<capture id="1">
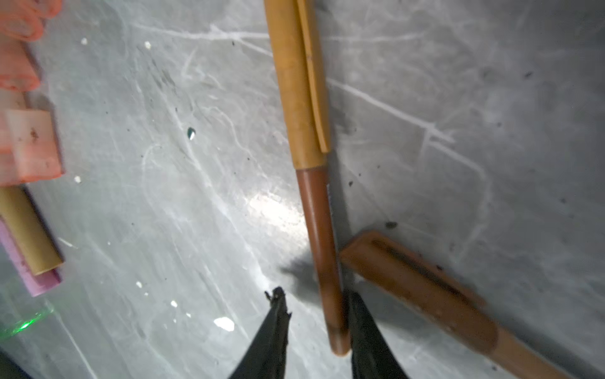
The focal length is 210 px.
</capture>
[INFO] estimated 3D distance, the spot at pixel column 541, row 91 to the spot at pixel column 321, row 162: 6.9 centimetres
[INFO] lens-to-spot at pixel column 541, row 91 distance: 6.3 centimetres
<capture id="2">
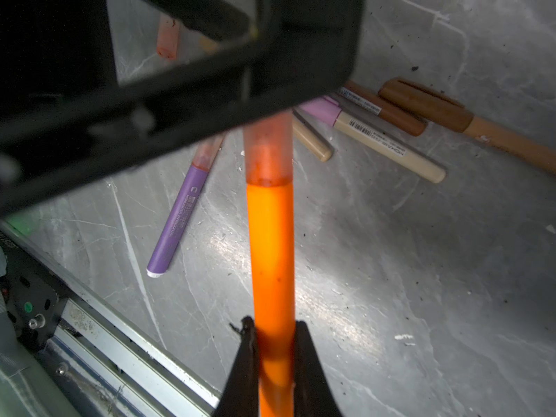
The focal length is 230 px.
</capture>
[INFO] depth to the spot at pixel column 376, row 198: 17.2 centimetres
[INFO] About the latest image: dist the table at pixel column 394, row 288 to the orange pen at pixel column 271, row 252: 13.6 centimetres
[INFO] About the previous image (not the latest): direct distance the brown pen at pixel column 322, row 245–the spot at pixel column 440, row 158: 5.1 centimetres
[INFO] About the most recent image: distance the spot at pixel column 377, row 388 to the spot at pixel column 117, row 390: 23.4 centimetres
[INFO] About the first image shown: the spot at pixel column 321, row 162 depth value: 7.6 centimetres
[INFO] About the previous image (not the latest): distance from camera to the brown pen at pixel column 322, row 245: 8.2 centimetres
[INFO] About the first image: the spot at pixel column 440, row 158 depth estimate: 7.4 centimetres
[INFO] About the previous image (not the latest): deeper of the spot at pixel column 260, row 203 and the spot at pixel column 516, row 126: The spot at pixel column 260, row 203
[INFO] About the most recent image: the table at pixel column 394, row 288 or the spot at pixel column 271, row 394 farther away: The table at pixel column 394, row 288
